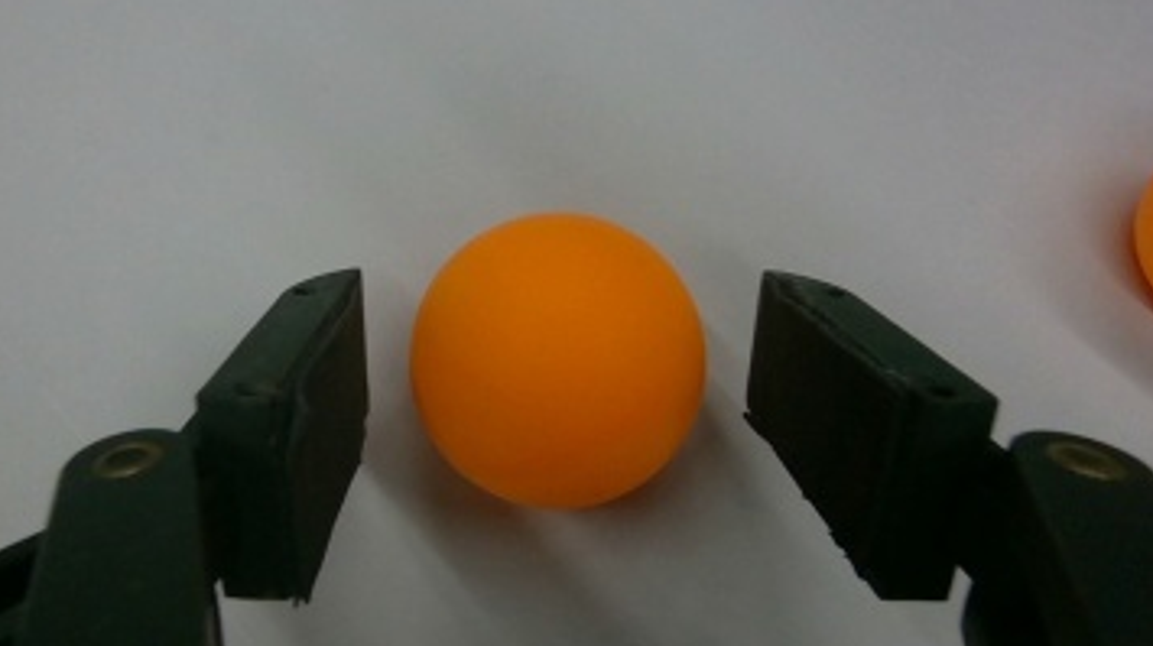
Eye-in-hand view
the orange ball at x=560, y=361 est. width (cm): 3.8
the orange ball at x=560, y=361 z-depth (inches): 3.3
